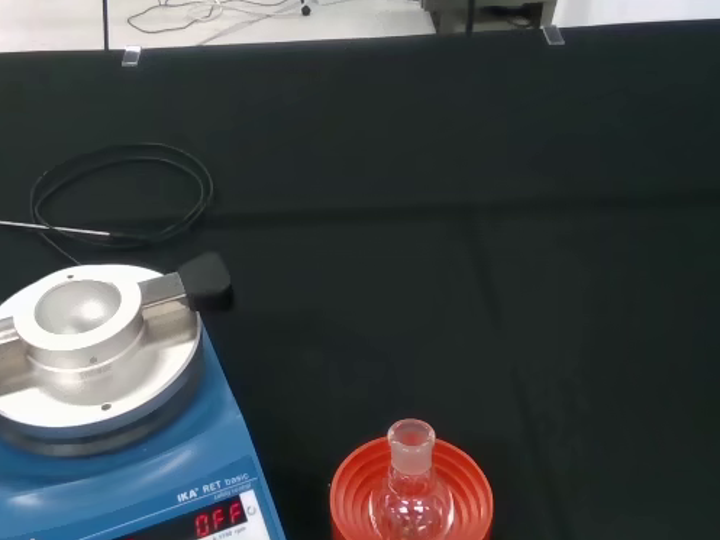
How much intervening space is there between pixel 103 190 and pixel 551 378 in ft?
1.450

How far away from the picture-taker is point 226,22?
270.3 centimetres

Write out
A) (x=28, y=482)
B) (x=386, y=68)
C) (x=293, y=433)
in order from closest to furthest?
(x=28, y=482) < (x=293, y=433) < (x=386, y=68)

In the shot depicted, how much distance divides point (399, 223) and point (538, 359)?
0.189 metres

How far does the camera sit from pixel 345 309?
2.318 ft

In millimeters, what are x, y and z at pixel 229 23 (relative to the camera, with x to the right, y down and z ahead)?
(-400, -759, 2695)

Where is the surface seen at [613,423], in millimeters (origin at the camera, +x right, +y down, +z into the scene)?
(175, 106, 626)

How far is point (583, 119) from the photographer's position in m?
0.921

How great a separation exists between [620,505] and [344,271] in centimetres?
28.4

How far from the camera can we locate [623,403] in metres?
0.639

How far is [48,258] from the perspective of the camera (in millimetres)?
749

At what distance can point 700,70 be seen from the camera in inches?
39.28

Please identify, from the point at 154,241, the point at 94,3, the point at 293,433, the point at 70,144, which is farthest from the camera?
the point at 94,3

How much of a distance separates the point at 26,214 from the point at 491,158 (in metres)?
0.441

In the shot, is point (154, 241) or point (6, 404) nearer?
point (6, 404)

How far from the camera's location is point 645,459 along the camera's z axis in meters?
0.604

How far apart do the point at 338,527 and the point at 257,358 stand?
18.9 centimetres

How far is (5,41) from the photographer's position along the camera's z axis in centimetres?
259.0

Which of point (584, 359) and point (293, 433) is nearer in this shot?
point (293, 433)

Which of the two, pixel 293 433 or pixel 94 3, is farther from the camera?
pixel 94 3

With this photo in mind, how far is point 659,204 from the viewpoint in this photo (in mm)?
813

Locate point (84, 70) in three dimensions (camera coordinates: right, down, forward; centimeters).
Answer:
(-31.2, -22.7, 99.1)

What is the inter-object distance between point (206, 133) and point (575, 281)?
0.400 m
